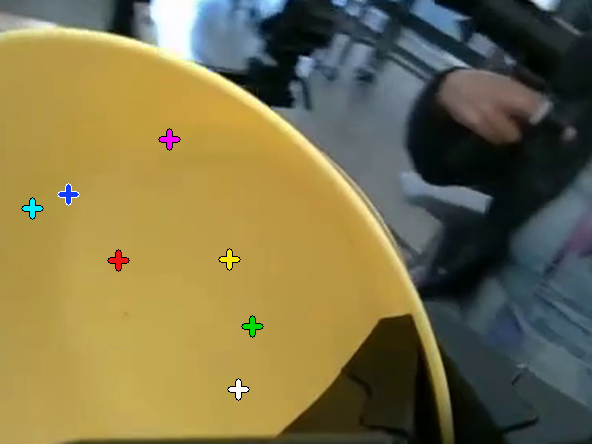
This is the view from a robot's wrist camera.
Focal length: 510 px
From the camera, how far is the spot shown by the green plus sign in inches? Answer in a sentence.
From the look of it, the spot shown by the green plus sign is 4.9 in from the camera.
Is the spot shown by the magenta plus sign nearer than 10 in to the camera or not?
yes
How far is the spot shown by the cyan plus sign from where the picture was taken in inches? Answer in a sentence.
The distance between the lens and the spot shown by the cyan plus sign is 5.0 in.
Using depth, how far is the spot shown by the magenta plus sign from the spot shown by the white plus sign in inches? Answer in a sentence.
distance from the spot shown by the magenta plus sign to the spot shown by the white plus sign is roughly 2.4 in
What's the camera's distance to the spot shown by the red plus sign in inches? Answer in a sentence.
From the viewpoint of this photo, the spot shown by the red plus sign is 5.2 in away.
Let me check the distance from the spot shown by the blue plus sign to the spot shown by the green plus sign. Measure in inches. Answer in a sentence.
distance from the spot shown by the blue plus sign to the spot shown by the green plus sign is roughly 2.1 in
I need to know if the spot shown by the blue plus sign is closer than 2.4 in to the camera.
no
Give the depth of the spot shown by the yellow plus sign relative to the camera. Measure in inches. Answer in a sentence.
The camera is separated from the spot shown by the yellow plus sign by 4.9 in.
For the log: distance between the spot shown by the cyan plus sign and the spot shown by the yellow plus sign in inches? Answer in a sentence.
The spot shown by the cyan plus sign and the spot shown by the yellow plus sign are 1.8 in apart.
